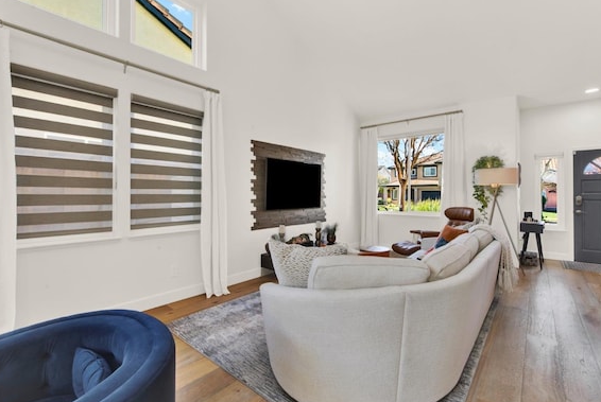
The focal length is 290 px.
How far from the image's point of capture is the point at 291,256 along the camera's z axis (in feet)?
5.20

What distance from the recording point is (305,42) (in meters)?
4.57

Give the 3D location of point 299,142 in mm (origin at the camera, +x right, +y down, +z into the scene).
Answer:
(-13, -941, 4595)

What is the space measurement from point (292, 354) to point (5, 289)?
82.8 inches

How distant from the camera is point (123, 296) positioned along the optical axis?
8.68 ft

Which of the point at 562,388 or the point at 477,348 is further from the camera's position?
the point at 477,348

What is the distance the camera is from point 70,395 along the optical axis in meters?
1.02

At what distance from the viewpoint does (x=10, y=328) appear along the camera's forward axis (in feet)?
6.53

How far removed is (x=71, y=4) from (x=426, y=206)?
5.78 metres

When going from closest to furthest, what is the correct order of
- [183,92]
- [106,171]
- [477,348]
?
[477,348]
[106,171]
[183,92]

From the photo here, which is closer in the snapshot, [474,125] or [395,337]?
[395,337]

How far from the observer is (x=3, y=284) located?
196 cm

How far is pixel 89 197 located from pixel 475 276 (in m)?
3.00

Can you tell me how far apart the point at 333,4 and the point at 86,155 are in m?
3.45

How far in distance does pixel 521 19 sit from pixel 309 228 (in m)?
3.83

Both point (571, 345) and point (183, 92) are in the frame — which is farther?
point (183, 92)

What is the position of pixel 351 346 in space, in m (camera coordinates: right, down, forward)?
(0.24, 0.68, 1.36)

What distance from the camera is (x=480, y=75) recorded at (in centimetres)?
435

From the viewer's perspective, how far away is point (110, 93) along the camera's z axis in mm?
2562

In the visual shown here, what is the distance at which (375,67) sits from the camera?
15.3 feet

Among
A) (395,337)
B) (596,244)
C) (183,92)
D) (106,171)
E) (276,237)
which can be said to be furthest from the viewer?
(596,244)

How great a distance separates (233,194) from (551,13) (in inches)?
166

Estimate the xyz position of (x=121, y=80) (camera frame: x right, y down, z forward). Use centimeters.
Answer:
(-165, -111, 257)
